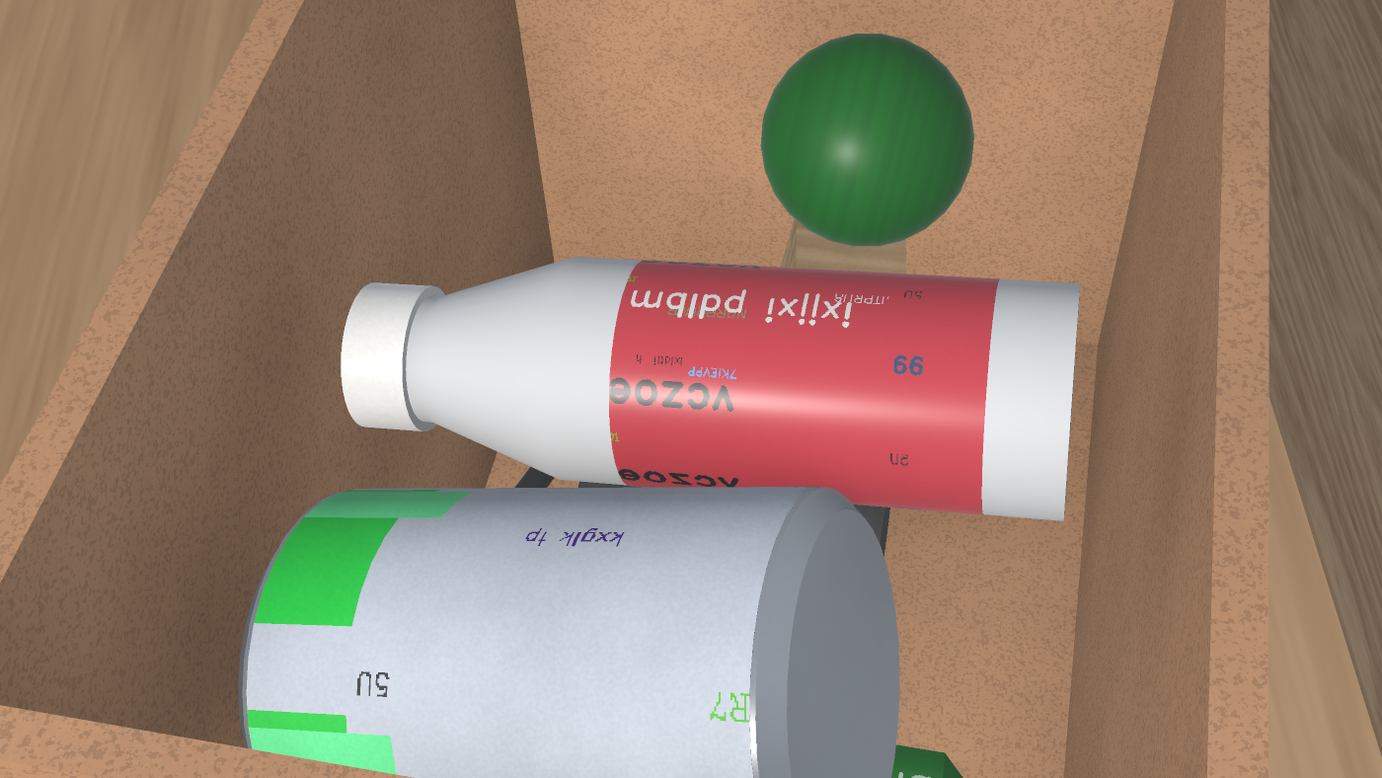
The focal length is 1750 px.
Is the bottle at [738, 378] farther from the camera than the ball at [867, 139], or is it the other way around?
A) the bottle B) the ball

B)

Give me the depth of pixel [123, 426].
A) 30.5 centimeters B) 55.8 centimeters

A)

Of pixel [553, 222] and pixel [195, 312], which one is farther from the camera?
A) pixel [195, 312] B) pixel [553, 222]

B)

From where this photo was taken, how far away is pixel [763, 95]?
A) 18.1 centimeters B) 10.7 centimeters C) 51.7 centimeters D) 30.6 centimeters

C)

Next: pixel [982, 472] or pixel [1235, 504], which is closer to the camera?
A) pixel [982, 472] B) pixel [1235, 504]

B)

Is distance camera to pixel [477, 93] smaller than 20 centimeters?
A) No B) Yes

A)

